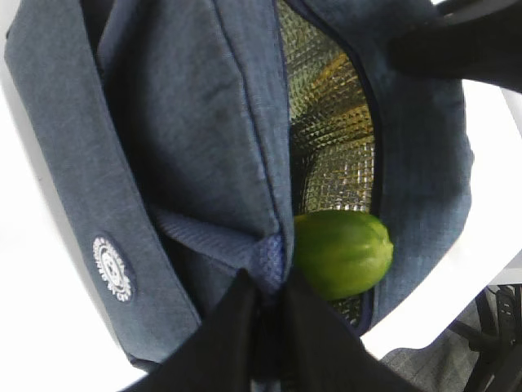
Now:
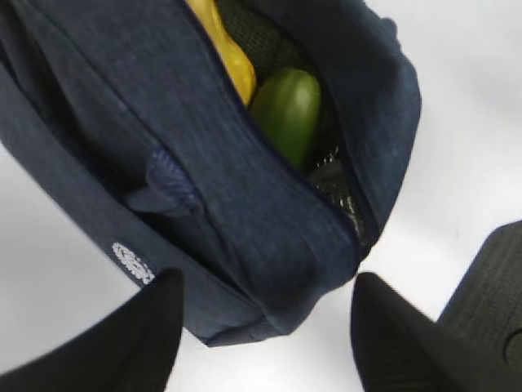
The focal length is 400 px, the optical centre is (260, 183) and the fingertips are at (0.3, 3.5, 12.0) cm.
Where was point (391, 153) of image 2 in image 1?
[416, 259]
